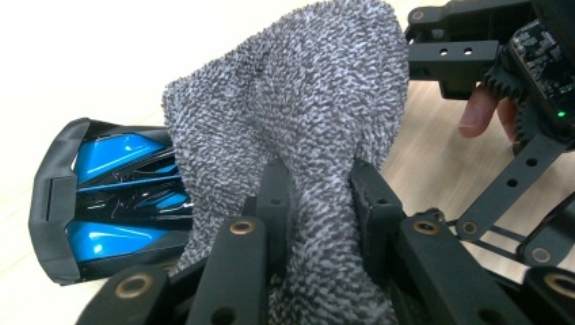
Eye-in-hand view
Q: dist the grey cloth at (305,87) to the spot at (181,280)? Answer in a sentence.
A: The straight-line distance between the grey cloth at (305,87) and the spot at (181,280) is 57 mm.
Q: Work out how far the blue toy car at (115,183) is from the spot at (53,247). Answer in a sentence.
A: Between the blue toy car at (115,183) and the spot at (53,247), the distance is 30 mm.
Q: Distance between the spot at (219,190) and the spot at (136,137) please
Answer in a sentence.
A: The spot at (136,137) lies at a distance from the spot at (219,190) of about 58 mm.
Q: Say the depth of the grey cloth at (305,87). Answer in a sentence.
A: Measured from the camera, the grey cloth at (305,87) is 82 mm away.
